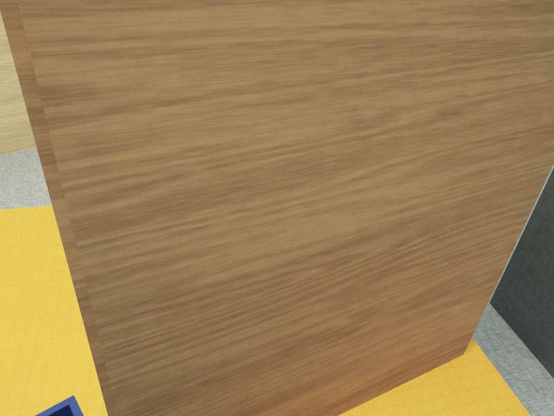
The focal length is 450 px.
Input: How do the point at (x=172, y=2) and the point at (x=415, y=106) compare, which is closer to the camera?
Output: The point at (x=172, y=2) is nearer.
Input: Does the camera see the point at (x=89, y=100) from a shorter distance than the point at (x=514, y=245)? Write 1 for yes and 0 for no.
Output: 1
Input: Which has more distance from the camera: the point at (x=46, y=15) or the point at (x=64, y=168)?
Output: It's the point at (x=64, y=168).
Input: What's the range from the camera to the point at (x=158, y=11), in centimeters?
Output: Roughly 21.3cm from the viewpoint.
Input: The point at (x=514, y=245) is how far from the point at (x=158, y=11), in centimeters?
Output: 48.6cm
